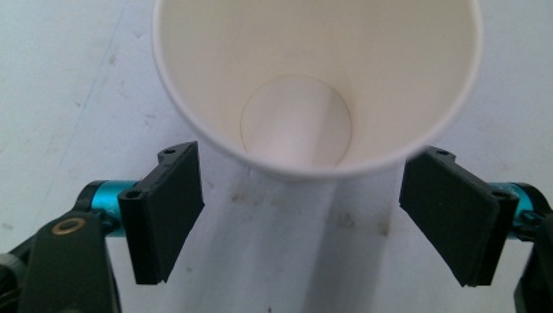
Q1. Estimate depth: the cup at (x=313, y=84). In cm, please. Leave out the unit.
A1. 14.4

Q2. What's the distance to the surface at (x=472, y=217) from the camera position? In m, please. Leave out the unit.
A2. 0.071

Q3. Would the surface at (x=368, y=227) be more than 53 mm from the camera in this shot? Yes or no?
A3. yes

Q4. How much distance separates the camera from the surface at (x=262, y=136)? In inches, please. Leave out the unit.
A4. 5.4

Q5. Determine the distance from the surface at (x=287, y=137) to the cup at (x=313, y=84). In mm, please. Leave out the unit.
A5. 32

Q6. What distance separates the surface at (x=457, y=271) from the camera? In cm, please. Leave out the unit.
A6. 7.6

